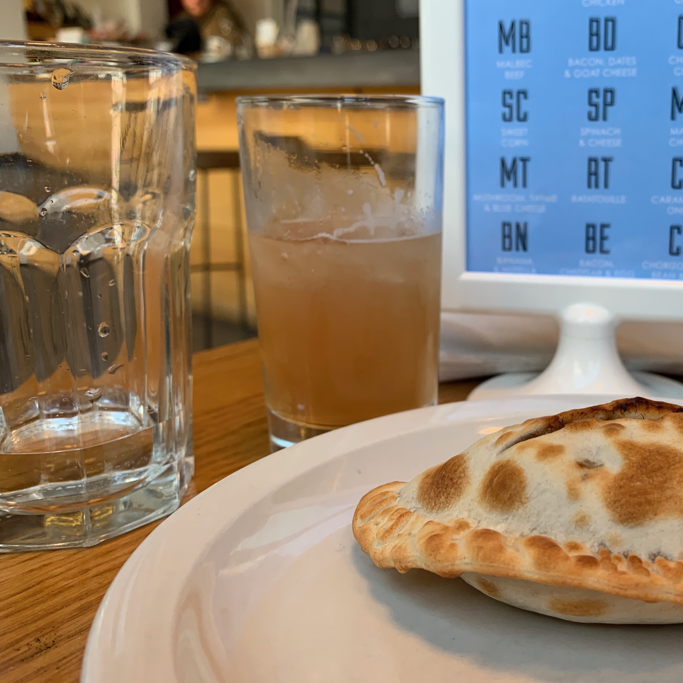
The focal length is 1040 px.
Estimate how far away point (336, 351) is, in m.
0.370
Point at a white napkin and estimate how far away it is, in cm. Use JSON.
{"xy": [633, 343], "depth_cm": 47.2}
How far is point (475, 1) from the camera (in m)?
0.418
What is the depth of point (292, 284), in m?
0.370
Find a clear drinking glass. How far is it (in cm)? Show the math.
Position in the image: (343, 252)
Opposite edges: (340, 96), (343, 425)
Apparent span = √((343 − 340)² + (425 − 96)²) = 329 px
True span ≈ 11.7 cm
Depth = focal length × true span ÷ apparent span = 1040 × 11.7 ÷ 329 = 37.0 cm
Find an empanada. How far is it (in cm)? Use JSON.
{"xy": [632, 519], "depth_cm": 25.7}
